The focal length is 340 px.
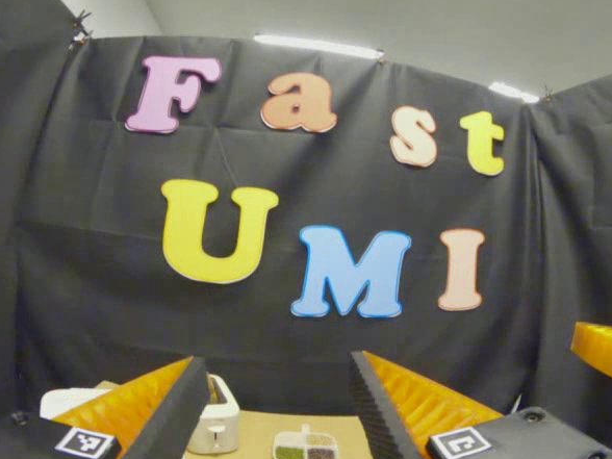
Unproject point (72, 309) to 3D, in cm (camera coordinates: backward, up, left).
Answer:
(-86.9, -31.7, 76.1)

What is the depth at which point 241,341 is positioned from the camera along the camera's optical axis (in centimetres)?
97.2

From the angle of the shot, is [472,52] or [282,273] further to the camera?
[472,52]

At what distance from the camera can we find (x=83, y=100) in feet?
3.100

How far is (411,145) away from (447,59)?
2.673 metres

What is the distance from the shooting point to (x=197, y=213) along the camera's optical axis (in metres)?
0.967

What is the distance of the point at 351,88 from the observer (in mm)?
1063

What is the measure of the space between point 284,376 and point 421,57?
341.5 centimetres

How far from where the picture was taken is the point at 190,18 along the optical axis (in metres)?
2.463

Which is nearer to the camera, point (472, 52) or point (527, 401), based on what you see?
point (527, 401)

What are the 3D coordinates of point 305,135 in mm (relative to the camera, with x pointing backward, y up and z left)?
(-1029, 341, -1)

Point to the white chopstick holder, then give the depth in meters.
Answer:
(215, 424), 0.633 meters

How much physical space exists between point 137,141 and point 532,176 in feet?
4.670

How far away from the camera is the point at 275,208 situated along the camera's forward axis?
1000 mm

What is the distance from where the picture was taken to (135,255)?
3.059ft

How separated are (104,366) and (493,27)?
3.732 meters

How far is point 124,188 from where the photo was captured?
37.11 inches

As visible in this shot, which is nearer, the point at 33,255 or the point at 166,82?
the point at 33,255
